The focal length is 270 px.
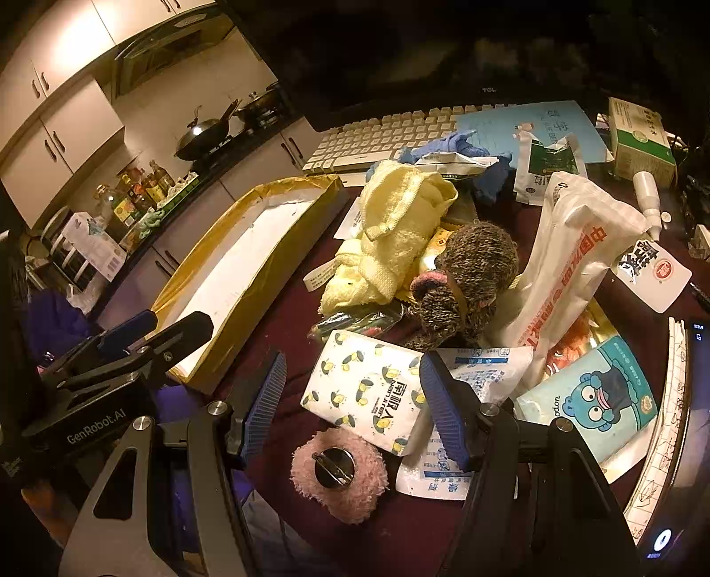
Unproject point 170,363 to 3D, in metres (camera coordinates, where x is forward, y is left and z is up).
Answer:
(0.128, 0.104, -0.041)

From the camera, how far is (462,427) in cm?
6.8

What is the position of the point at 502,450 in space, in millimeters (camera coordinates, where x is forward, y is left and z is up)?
(56, -40, -42)

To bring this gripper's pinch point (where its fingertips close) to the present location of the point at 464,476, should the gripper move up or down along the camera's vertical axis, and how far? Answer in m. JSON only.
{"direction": "down", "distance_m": 0.042}

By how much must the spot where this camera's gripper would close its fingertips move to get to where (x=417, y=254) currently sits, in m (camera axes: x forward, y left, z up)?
(0.038, -0.039, 0.060)

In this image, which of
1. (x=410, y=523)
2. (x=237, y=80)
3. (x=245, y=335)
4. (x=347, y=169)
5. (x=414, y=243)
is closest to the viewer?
(x=410, y=523)

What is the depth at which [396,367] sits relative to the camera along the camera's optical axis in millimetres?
127

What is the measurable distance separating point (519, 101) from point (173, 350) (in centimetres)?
41.4

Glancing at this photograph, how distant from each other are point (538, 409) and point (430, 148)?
0.23 m

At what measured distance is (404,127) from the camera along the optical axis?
0.32 meters

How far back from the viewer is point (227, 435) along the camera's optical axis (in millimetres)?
67

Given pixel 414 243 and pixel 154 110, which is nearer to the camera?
pixel 414 243

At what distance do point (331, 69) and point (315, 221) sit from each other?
0.27m

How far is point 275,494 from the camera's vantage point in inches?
5.01

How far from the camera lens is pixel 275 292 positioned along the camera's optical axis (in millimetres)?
253

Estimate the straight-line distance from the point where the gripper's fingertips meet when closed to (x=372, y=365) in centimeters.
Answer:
1.0

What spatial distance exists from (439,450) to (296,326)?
0.14 m

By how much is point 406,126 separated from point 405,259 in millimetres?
254

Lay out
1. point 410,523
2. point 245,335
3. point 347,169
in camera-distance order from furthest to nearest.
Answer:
point 347,169 > point 245,335 > point 410,523

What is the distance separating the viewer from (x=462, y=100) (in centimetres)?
27.1

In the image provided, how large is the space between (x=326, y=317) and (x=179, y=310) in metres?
0.25

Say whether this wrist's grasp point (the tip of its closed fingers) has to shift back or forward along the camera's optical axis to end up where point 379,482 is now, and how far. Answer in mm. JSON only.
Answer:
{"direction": "back", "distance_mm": 27}

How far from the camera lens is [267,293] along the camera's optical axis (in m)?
0.25

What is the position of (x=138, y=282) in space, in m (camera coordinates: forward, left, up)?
(0.745, 0.743, 0.034)

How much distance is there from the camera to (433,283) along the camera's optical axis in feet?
0.41

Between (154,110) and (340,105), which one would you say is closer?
(340,105)
